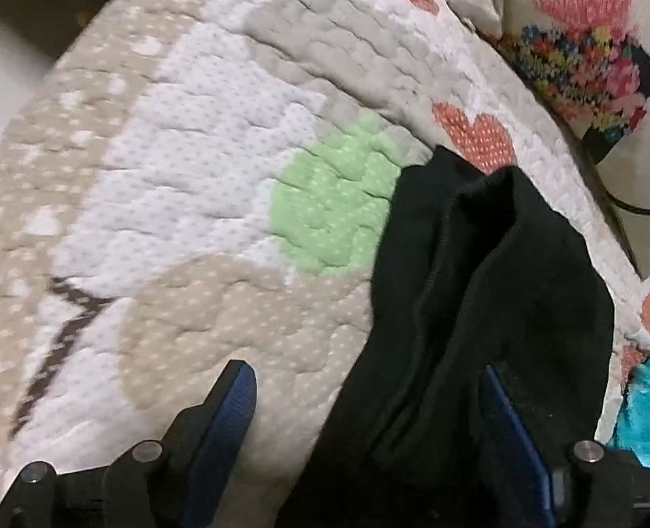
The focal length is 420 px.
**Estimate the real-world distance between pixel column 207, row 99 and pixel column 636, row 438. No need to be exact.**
18 inches

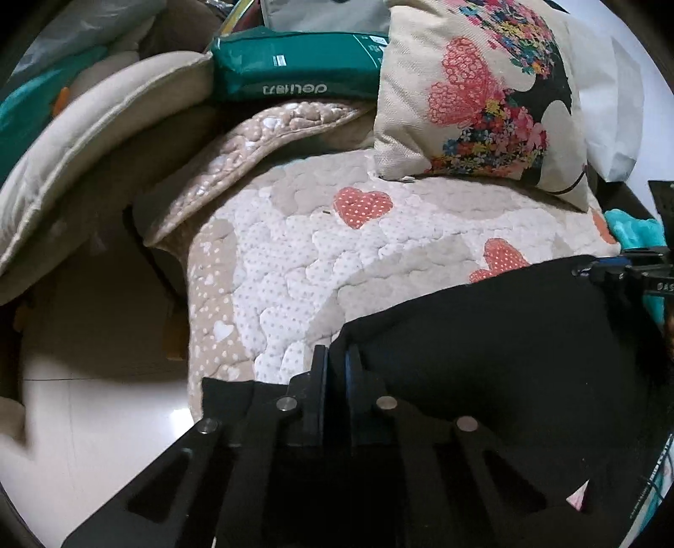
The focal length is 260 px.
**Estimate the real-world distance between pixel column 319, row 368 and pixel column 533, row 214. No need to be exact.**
11 inches

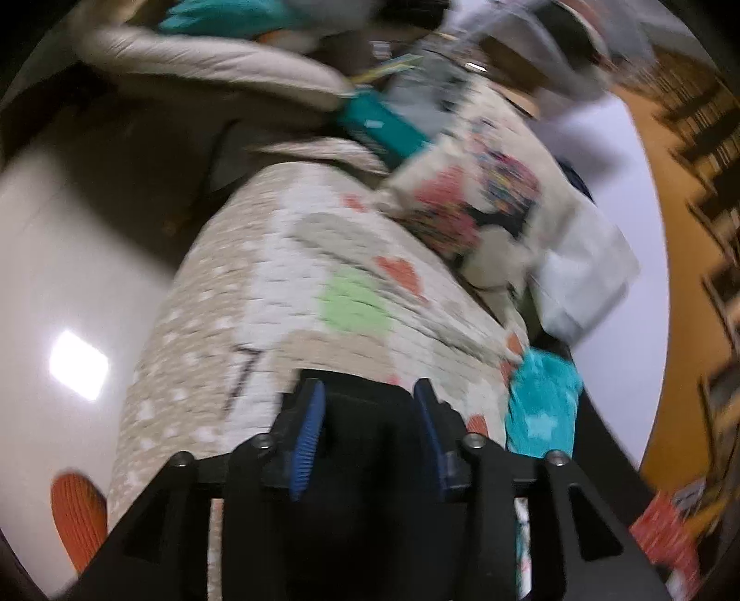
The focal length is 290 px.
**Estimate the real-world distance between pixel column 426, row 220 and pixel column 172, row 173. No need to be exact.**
27 inches

